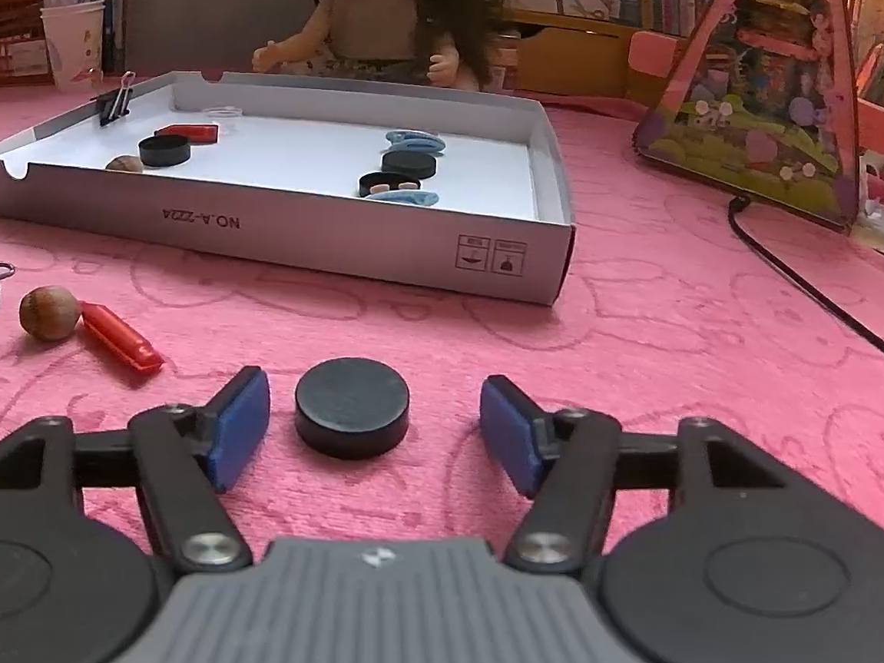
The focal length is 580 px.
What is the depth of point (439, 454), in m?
0.155
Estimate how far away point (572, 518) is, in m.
0.063
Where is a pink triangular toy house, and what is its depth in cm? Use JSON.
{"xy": [763, 65], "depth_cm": 32.9}
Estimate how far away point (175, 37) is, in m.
0.585
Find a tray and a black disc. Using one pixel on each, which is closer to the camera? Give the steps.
Tray: pixel (280, 227), depth ~ 23.0 cm
Black disc: pixel (353, 407), depth ~ 15.2 cm
Compare the depths: 15.2 < 23.0
Closer: black disc
